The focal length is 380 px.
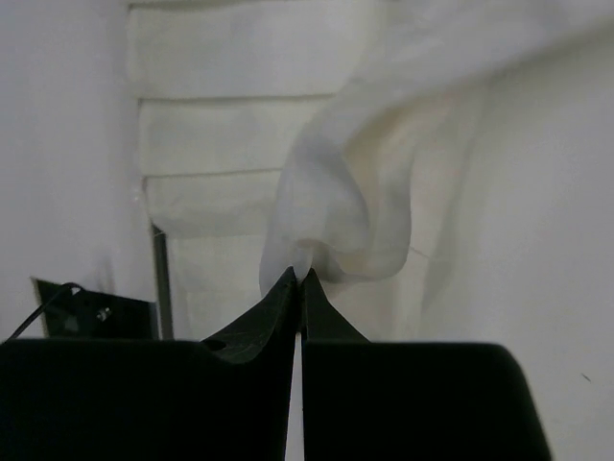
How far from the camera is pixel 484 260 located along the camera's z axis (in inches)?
10.52

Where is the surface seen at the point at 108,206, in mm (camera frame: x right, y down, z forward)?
(-169, -18, 305)

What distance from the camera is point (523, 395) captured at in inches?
1.25

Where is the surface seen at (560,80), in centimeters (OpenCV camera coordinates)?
(14.5, -8.7, 21.9)

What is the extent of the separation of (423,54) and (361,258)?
0.126 m

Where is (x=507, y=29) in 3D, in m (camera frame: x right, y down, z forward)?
(0.103, -0.106, 0.200)

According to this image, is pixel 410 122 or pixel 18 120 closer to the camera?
pixel 410 122

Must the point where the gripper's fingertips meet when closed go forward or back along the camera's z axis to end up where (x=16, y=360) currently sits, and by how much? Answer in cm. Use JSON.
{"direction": "back", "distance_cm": 11.6}

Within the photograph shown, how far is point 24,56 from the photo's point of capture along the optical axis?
27.6cm

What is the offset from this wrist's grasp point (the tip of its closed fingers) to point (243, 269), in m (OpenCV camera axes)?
(-0.053, 0.015, 0.158)

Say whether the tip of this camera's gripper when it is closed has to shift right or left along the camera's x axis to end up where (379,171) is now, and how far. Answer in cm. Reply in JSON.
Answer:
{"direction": "right", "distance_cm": 4.5}

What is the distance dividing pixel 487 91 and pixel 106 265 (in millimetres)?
324

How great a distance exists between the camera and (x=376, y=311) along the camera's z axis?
0.272 m

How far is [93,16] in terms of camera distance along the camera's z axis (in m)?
0.256

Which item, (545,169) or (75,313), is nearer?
(545,169)

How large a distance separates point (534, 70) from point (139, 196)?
28.8 cm

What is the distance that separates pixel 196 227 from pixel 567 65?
273mm

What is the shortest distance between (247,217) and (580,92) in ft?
0.764

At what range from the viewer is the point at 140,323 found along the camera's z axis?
0.338 m

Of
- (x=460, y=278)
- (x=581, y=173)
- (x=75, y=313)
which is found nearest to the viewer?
(x=581, y=173)

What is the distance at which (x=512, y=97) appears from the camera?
0.746 ft

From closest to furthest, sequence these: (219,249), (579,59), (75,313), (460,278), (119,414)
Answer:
(119,414) < (579,59) < (460,278) < (219,249) < (75,313)

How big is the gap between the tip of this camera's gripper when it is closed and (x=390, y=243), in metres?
0.113

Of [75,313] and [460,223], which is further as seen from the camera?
[75,313]

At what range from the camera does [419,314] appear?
285 millimetres

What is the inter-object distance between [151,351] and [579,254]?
0.963 feet

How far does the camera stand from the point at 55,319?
35.9 centimetres
